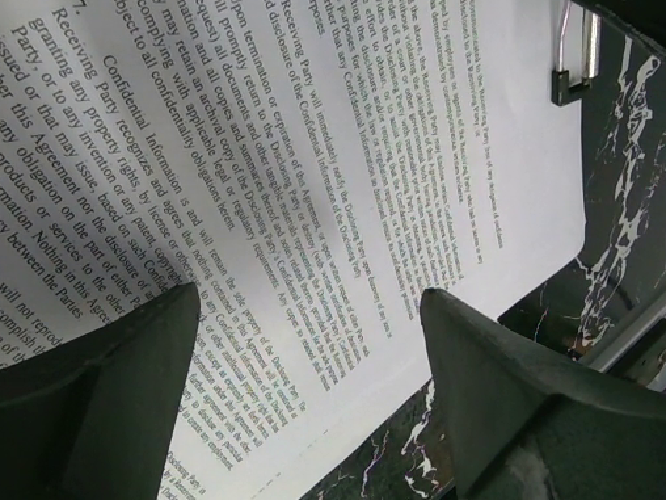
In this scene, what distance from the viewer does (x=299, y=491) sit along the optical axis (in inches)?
9.07

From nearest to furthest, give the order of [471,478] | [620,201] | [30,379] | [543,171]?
1. [30,379]
2. [471,478]
3. [543,171]
4. [620,201]

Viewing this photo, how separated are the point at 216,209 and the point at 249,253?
20 mm

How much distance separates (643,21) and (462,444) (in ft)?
0.467

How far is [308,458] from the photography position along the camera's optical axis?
0.733ft

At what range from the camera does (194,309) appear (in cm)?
15.0

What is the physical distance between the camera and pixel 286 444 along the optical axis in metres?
0.209

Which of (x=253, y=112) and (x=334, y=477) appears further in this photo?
(x=334, y=477)

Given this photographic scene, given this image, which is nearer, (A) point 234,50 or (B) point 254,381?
(A) point 234,50

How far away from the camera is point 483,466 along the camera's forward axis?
0.328 feet

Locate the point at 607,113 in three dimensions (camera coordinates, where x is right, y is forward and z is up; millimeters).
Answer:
(138, 259, 69)

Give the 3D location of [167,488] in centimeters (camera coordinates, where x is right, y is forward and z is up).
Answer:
(-5.8, 17.8, -8.3)

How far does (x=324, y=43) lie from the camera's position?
141mm

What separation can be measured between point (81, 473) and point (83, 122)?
74mm

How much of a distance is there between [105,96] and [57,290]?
5.0 centimetres

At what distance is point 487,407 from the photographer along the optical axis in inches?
3.83

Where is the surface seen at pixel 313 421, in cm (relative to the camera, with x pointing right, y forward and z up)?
(-0.8, 21.4, -7.1)

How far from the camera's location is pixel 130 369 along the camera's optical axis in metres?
0.099

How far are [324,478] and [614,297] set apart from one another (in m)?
0.255

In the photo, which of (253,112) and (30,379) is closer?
(30,379)

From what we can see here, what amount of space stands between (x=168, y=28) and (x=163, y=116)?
0.067 feet

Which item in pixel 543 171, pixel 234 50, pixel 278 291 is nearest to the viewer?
pixel 234 50

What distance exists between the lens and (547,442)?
7.4cm
